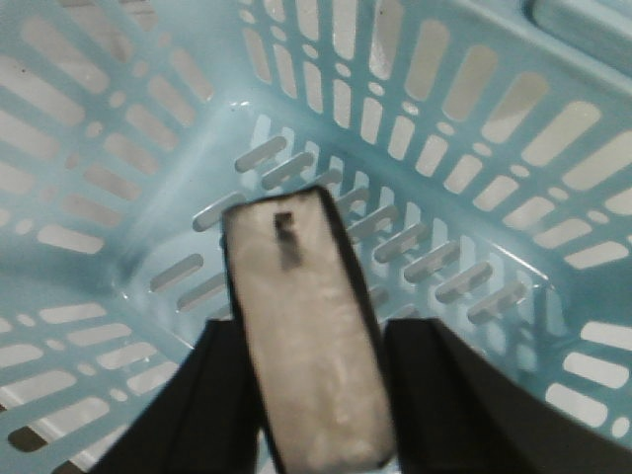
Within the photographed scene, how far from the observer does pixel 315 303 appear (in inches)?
3.35

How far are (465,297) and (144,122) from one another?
0.701 feet

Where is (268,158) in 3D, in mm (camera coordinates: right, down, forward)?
(-30, -45, 324)

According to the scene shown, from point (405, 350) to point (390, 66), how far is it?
0.482ft

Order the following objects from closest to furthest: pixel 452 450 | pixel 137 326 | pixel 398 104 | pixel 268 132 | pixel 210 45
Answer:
pixel 452 450 → pixel 398 104 → pixel 210 45 → pixel 137 326 → pixel 268 132

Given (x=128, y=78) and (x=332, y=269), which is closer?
(x=332, y=269)

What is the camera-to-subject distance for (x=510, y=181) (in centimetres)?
23.5

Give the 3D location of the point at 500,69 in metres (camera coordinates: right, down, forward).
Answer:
(0.065, -0.054, 0.171)

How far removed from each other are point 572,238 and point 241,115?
0.21m

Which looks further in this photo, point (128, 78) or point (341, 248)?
point (128, 78)

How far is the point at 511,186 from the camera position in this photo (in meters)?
0.24

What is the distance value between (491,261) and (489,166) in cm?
8.7

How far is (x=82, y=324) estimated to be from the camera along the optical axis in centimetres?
26.6

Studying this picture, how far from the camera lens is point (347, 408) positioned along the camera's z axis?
0.263 feet

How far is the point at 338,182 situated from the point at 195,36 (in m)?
0.12

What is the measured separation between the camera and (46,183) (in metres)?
0.23

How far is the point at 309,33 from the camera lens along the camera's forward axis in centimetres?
22.6

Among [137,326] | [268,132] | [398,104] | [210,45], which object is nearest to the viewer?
[398,104]

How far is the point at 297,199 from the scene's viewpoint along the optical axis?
9.2 centimetres

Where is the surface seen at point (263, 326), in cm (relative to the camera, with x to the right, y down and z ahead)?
(-0.9, 1.7, 8.4)

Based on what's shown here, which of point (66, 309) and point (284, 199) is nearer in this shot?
point (284, 199)

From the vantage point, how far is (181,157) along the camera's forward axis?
31.7 centimetres

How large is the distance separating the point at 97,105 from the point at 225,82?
92 millimetres
